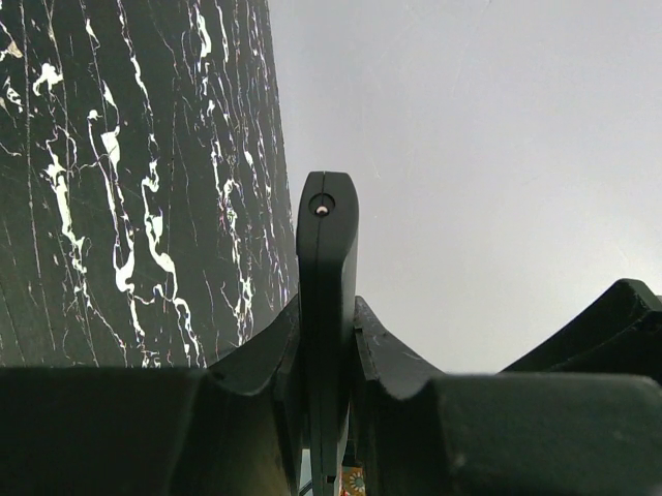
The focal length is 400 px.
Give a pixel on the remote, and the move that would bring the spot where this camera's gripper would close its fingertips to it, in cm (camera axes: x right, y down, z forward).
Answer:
(327, 258), offset (0.1, -1.8, -6.4)

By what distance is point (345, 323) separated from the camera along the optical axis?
99 millimetres

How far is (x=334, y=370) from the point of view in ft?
0.331

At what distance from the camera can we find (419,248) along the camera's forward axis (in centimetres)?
73.0

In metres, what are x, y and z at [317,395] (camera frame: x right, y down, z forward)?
(-0.004, 0.038, 0.106)

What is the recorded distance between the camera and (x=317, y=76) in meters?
0.663

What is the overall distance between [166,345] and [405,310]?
0.553 metres

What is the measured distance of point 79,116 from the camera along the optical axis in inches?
8.20

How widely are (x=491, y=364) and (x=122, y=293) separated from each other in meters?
0.725

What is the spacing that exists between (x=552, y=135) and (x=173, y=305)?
0.637 m

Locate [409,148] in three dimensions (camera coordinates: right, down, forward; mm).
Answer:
(129, -175, 681)

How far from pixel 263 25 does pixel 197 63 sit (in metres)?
0.255

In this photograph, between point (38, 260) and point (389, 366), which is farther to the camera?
point (38, 260)

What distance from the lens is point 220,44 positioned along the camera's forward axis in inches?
15.85

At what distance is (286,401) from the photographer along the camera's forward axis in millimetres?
80

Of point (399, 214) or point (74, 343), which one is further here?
point (399, 214)

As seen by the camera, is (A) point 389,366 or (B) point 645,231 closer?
(A) point 389,366

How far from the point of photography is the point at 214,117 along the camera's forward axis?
38.0 centimetres
